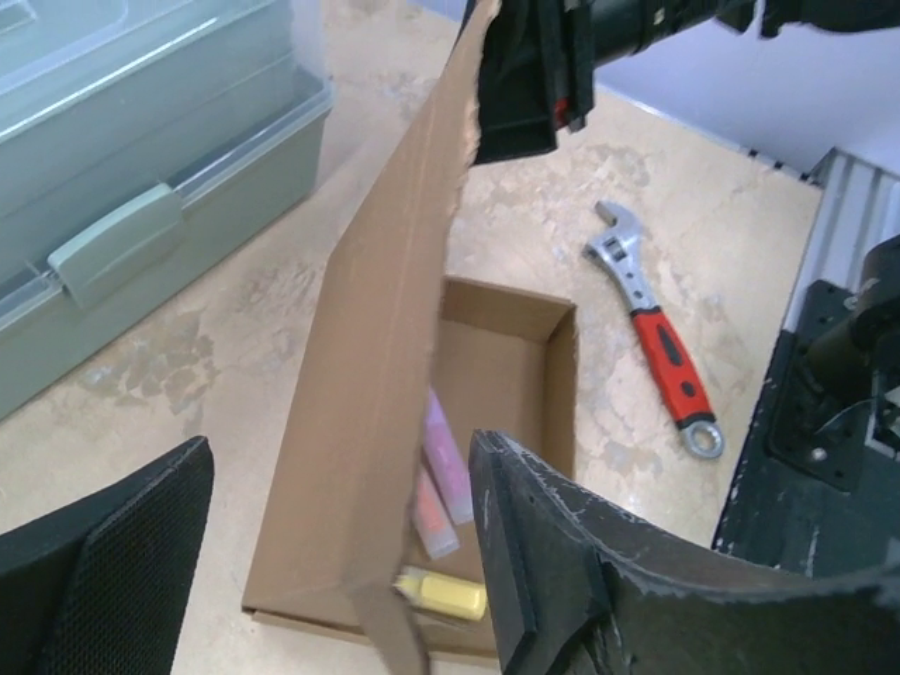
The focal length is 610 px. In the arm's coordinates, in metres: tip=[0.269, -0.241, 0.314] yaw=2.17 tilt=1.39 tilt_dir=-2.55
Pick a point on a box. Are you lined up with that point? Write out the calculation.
Box: at (494, 348)
Going straight down, the gripper lands at: (344, 610)
Error right in the picture: about 0.117 m
Error up in the picture: about 0.203 m
Picture right, in the arm's axes = (cos(yaw), sin(yaw)) = (cos(2.17), sin(2.17)) = (-0.564, 0.826)
Picture up, in the arm's axes = (-sin(yaw), cos(yaw)) = (-0.826, -0.564)
Move = error right * picture right + error up * picture up = 0.117 * (-0.564, 0.826) + 0.203 * (-0.826, -0.564) = (-0.234, -0.018) m
Target = tip + move = (0.269, -0.241) + (-0.234, -0.018) = (0.035, -0.259) m
Length of the move = sqrt((-0.234)^2 + (-0.018)^2) = 0.235 m
Lined up (within 0.02 m)? 0.235 >= 0.02, so no
